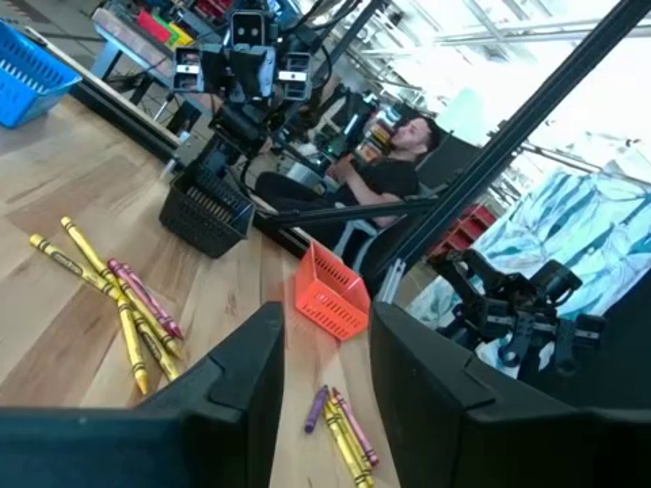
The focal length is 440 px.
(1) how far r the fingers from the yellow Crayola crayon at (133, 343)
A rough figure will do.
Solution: 27cm
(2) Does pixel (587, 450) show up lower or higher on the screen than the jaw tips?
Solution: lower
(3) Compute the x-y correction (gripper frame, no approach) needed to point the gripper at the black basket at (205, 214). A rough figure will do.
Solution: left: 12cm and down: 9cm
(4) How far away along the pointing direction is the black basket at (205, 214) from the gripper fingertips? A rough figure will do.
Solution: 41cm
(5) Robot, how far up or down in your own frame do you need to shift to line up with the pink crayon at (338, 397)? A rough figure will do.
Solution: down: 27cm
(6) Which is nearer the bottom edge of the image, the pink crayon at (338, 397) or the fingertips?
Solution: the pink crayon at (338, 397)
